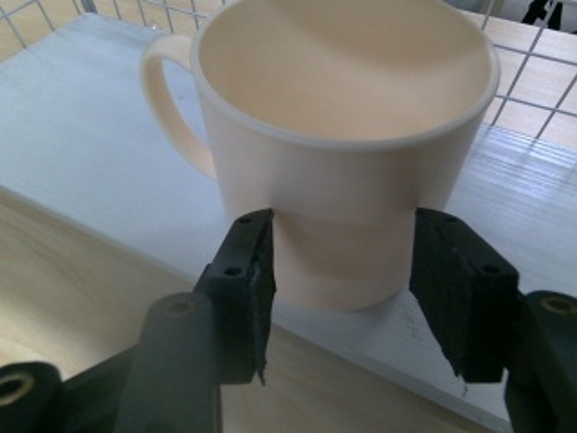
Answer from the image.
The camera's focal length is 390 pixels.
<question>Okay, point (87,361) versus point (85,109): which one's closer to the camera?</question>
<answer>Point (87,361).</answer>
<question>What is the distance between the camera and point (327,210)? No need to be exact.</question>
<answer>4 inches.</answer>
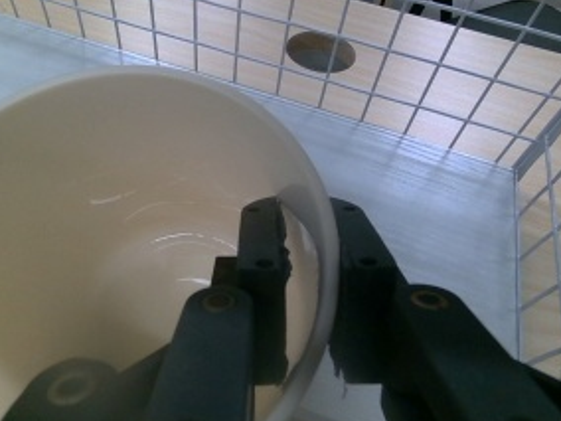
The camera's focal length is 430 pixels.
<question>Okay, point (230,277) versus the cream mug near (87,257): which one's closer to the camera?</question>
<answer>Point (230,277).</answer>
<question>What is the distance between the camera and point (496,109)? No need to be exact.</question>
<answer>11 inches.</answer>
